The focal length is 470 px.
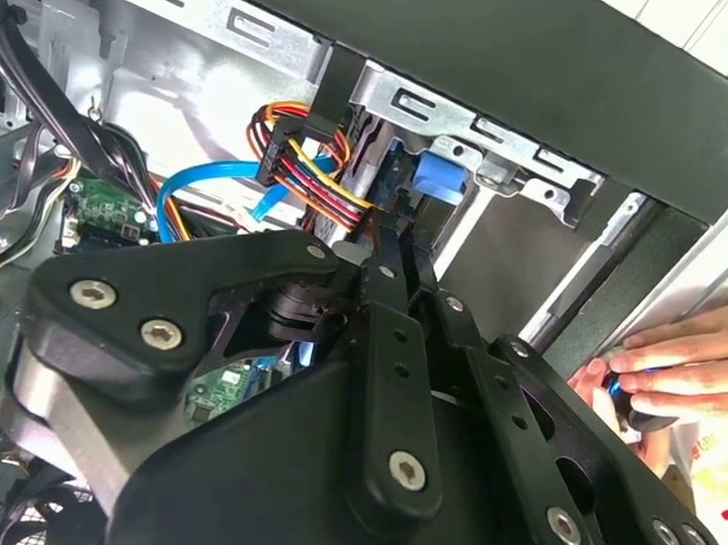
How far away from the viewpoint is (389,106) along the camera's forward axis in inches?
5.08

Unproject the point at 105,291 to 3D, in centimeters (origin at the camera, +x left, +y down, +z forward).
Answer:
(4.0, 0.3, 7.0)

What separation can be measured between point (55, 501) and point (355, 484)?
0.39 meters

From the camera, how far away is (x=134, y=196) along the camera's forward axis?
0.796 ft

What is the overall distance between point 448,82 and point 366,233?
0.05m

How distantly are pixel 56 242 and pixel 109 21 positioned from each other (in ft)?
0.50

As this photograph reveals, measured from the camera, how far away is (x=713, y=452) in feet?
1.89

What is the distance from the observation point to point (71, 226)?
0.30m

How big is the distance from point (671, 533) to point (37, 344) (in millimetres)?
104

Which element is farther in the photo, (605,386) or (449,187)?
(605,386)

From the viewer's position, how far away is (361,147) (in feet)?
0.65

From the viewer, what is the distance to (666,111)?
12.8 cm

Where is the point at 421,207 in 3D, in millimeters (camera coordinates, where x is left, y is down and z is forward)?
(-20, -23, 163)

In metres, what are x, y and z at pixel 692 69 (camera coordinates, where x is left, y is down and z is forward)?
(-0.088, -0.054, 0.123)

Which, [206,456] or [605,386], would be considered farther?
[605,386]

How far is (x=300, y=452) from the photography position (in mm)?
66

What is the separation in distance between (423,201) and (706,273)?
0.34 meters

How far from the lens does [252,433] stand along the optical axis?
0.215ft

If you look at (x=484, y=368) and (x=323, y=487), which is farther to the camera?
(x=484, y=368)

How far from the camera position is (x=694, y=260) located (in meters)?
0.37

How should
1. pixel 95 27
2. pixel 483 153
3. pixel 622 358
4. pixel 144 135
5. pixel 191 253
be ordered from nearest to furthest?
pixel 191 253, pixel 483 153, pixel 95 27, pixel 144 135, pixel 622 358

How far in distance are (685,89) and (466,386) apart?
103 mm

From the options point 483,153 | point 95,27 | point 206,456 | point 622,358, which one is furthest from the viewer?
point 622,358
